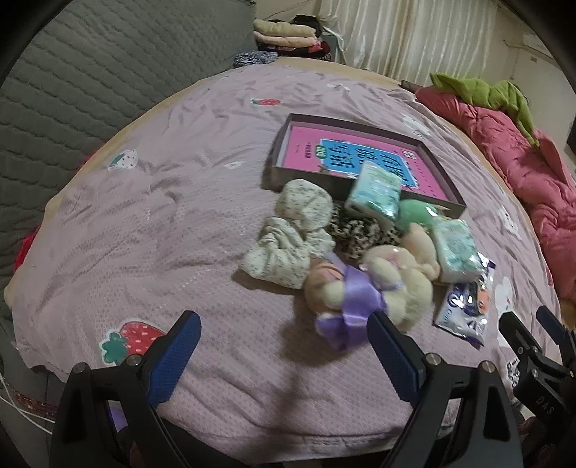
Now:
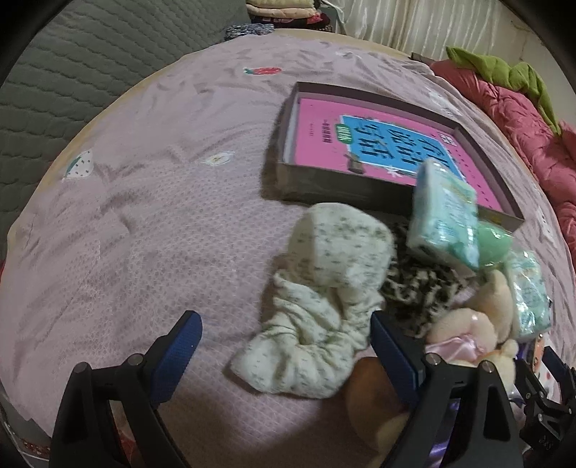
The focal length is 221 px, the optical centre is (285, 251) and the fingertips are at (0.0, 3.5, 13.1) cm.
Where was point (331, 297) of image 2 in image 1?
[297, 228]
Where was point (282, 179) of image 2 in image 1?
[274, 177]
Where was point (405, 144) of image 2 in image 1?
[368, 158]
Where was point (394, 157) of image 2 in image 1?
[355, 167]
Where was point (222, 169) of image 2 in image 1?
[236, 170]
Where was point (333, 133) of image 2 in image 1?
[313, 151]
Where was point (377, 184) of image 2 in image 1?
[334, 179]
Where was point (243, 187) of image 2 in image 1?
[249, 181]
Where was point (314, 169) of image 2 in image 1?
[295, 170]
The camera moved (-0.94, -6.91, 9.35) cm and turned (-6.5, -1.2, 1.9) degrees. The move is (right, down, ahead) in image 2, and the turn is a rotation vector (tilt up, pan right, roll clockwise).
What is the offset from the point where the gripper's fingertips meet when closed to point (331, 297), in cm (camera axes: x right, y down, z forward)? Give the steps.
Same point in image 1: (297, 228)
Lens distortion: small
Without the rotation = (297, 228) rotated by (6.5, 1.2, -1.9) degrees = (301, 202)
Shift in y = 202 − 297 = -95 px
Pixels from centre = 202 − 251 = -49 px
Depth = (focal length × move down − pixels from centre × move ahead) / shift = (221 × (-6.91) − (-49) × 9.35) / (-95) = (-1527.11 − (-458.15)) / (-95) = -1068.96 / (-95) = 11.3 cm
Right of the camera = (x − centre x) × depth / focal length = (331 − 285) × 11.3 / 221 = 2.4 cm
Down from the camera = (y − centre y) × depth / focal length = (297 − 251) × 11.3 / 221 = 2.4 cm
Offset = (right, down, depth) − fingertips = (2.4, 2.4, 11.3) − (0.0, 3.5, 13.1) = (2.4, -1.1, -1.8) cm
Between the fingers? maybe
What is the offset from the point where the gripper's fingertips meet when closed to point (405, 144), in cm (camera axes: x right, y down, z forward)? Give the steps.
Same point in image 1: (368, 158)
Lens distortion: too large to triangulate
Depth by eye ≈ 23.2 cm
Right of the camera ≈ 15.6 cm
Down from the camera ≈ -13.9 cm
Offset = (right, down, depth) − fingertips = (15.6, -13.9, 23.2) − (0.0, 3.5, 13.1) = (15.6, -17.4, 10.1) cm
Between the fingers? no
